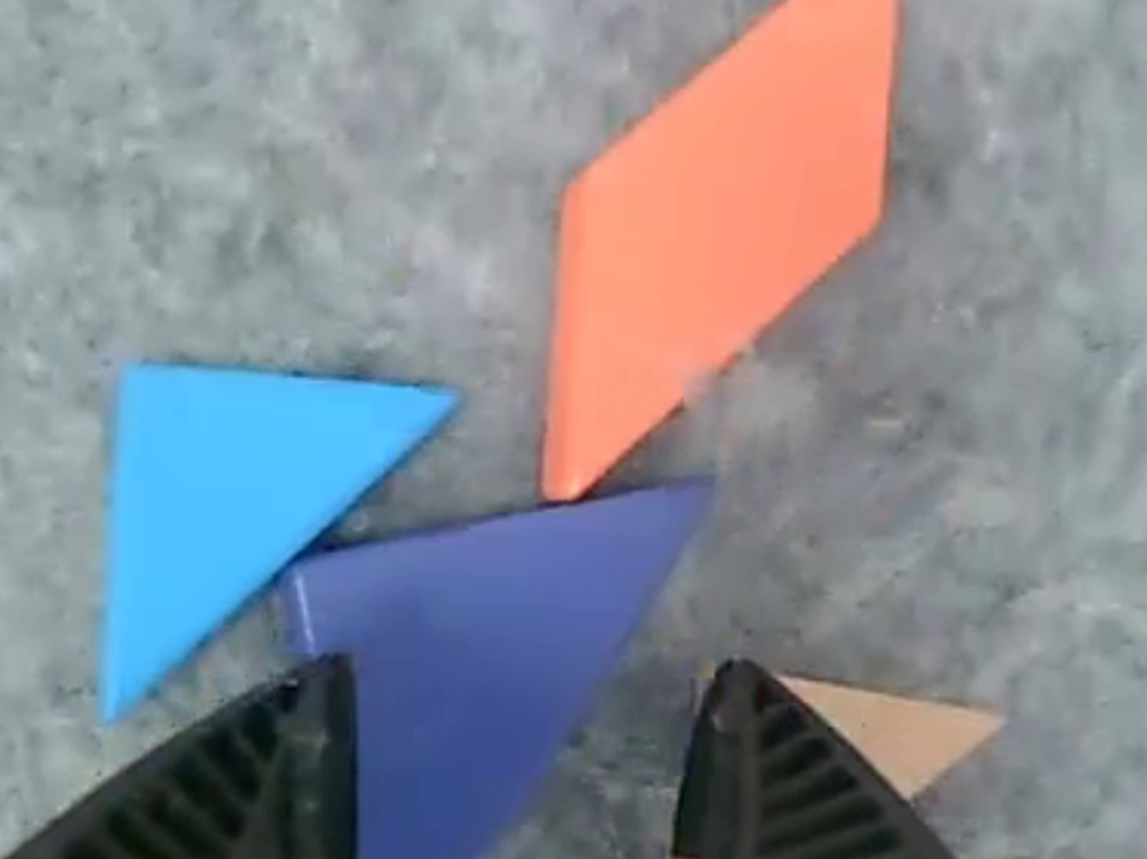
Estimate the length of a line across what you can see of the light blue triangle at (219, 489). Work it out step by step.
Physical size: about 2.5 cm
Edge pixels: (120, 377), (286, 565)
Size in pixels = sqrt((286 - 120)^2 + (565 - 377)^2) = 251 px
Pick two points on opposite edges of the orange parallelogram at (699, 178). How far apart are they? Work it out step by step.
Physical size: about 2.6 cm
Edge pixels: (645, 116), (801, 293)
Size in pixels = sqrt((801 - 645)^2 + (293 - 116)^2) = 236 px
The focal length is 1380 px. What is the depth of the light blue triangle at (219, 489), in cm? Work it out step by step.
Depth = focal length * physical size / size in pixels = 1380 * 2.5 / 251 = 13.7 cm
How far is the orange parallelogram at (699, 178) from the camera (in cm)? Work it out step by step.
Depth = focal length * physical size / size in pixels = 1380 * 2.6 / 236 = 15.2 cm
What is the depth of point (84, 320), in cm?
14.1
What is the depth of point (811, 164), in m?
0.15
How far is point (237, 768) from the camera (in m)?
0.12
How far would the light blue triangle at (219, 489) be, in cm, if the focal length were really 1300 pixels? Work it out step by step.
Depth = focal length * physical size / size in pixels = 1300 * 2.5 / 251 = 12.9 cm
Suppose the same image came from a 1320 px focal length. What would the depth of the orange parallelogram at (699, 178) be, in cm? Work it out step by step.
Depth = focal length * physical size / size in pixels = 1320 * 2.6 / 236 = 14.5 cm
